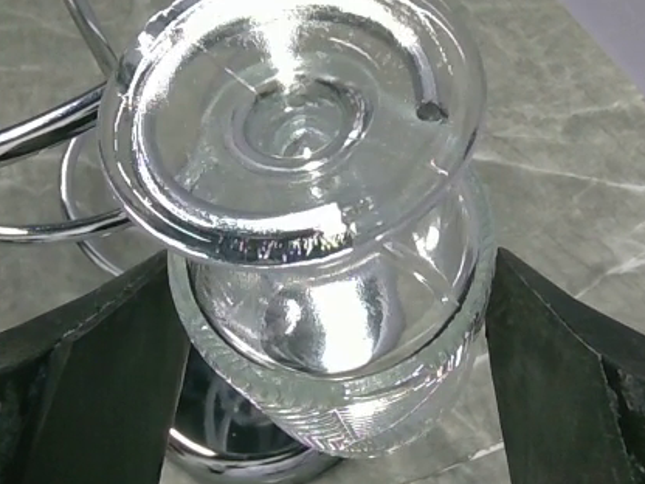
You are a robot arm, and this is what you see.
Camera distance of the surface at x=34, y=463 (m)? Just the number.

0.082

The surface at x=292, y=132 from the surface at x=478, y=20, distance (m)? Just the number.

0.389

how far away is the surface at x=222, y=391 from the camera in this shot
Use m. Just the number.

0.301

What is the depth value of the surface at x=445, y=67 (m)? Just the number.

0.090

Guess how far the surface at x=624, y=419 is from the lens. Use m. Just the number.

0.069

